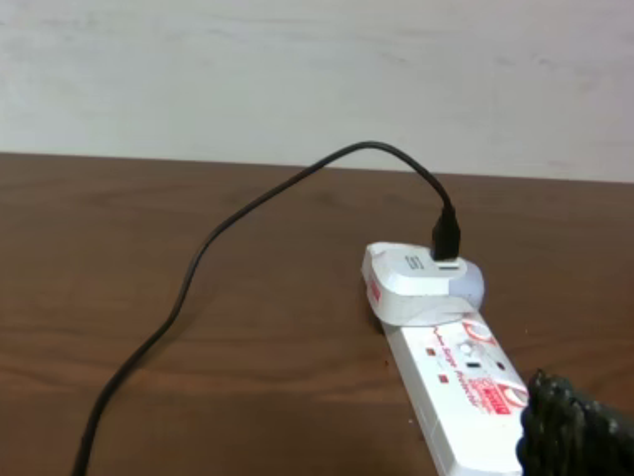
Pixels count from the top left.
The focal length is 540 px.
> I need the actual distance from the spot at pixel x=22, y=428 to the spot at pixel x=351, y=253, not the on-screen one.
They're about 28.4cm apart.
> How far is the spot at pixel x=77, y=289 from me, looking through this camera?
37.9cm.
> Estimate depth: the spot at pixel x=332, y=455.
Its depth is about 28.8cm.
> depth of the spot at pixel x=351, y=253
I'd estimate 46.7cm.
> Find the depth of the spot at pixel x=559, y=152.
Roughly 66.4cm.
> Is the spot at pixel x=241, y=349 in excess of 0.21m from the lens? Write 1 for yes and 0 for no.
1
